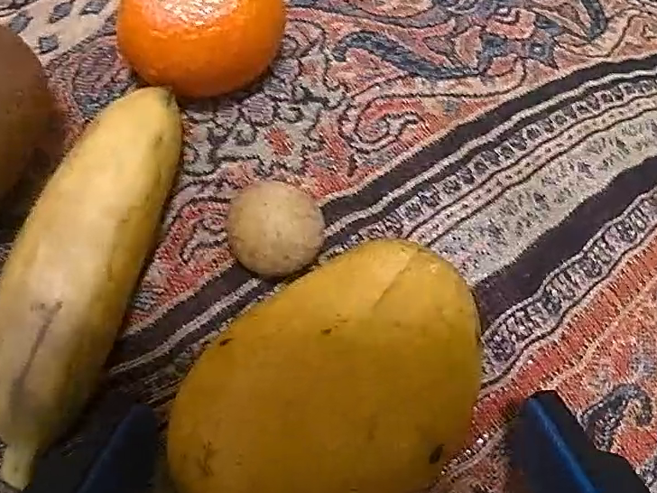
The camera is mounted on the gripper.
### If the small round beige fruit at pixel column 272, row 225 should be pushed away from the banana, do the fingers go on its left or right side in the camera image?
left

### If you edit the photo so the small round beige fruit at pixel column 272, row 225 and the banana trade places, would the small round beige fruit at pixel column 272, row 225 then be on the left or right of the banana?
left

